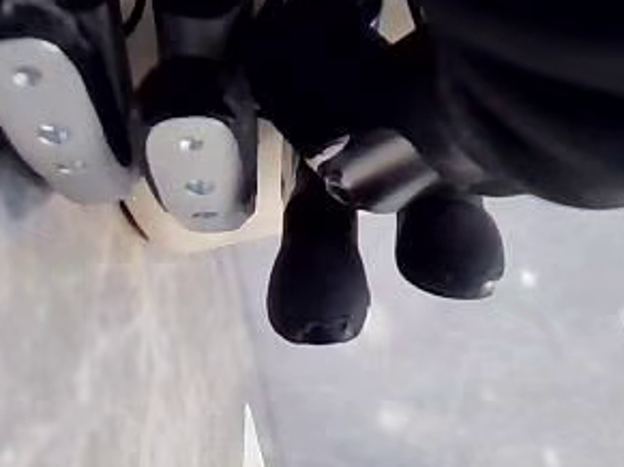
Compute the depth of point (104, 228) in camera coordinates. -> It's roughly 13.0 centimetres from the lens.
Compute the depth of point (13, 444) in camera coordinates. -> It's roughly 8.6 centimetres from the lens.
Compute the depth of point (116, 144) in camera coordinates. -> It's roughly 9.5 centimetres from the lens.
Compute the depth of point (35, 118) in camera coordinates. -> It's roughly 8.6 centimetres from the lens.
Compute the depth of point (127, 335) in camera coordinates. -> It's roughly 13.7 centimetres from the lens.
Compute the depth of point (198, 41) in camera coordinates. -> It's roughly 9.2 centimetres from the lens.
